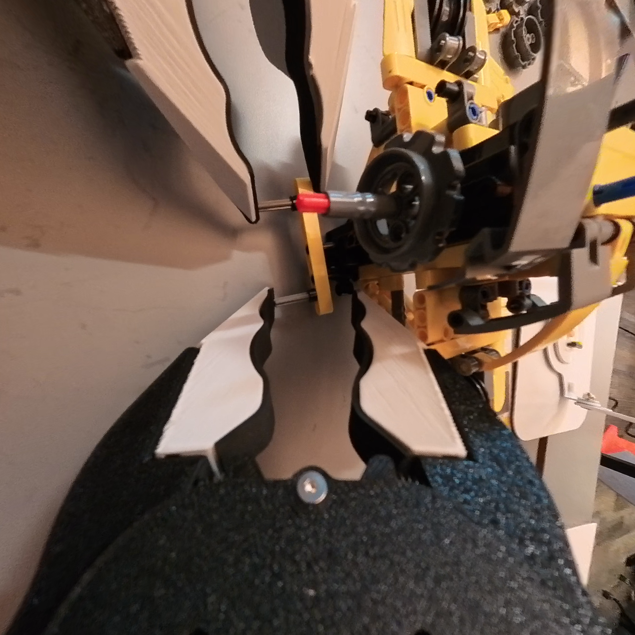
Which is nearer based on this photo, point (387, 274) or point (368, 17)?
point (387, 274)

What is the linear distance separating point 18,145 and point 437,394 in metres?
0.182

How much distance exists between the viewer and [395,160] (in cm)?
7.4

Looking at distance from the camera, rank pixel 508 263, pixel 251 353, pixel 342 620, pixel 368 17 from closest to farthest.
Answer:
pixel 342 620, pixel 508 263, pixel 251 353, pixel 368 17

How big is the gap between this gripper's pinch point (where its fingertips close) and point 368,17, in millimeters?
190

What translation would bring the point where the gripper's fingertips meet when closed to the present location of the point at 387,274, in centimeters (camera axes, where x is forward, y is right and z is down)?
(-2.4, 3.4, -0.6)

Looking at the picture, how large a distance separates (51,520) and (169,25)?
0.622 feet

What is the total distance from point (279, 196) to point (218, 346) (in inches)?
4.06

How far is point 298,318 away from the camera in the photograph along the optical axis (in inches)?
6.50

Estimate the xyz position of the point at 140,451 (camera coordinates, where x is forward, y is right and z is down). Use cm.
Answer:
(6.2, -4.1, 3.1)

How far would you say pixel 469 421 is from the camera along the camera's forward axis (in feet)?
0.225

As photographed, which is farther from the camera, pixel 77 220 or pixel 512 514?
pixel 77 220

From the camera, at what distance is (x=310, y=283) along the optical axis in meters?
0.167

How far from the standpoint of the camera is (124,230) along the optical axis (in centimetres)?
12.4

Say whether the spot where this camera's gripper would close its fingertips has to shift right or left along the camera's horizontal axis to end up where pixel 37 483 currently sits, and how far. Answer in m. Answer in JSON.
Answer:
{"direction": "left", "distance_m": 0.120}

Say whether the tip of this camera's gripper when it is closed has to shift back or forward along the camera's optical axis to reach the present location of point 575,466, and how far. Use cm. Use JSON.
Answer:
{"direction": "forward", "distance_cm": 18.9}

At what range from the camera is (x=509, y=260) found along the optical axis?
0.062 metres

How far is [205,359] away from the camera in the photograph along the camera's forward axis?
0.289ft

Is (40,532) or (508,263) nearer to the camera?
(508,263)

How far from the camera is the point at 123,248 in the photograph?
12.4 centimetres

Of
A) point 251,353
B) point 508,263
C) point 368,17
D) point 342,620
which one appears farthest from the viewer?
point 368,17

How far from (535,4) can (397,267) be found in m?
0.359

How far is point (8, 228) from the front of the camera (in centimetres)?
10.7

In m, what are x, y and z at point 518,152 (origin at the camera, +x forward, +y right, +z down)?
(0.067, 0.051, -0.042)

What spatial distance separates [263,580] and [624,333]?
11.302ft

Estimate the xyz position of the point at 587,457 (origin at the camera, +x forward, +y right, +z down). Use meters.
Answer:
(0.356, 0.362, 0.187)

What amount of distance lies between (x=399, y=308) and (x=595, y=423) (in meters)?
0.437
